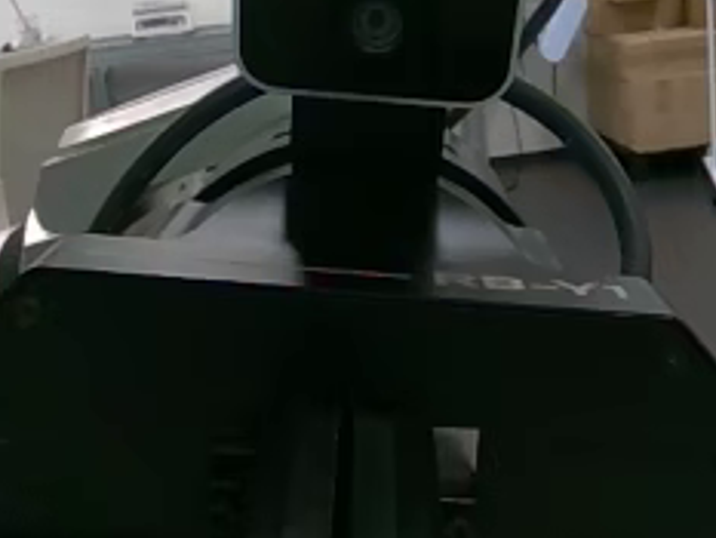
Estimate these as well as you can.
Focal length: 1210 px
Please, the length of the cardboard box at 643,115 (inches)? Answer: 19.0
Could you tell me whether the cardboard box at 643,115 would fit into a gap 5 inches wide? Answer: No
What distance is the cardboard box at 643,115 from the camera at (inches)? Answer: 184.0
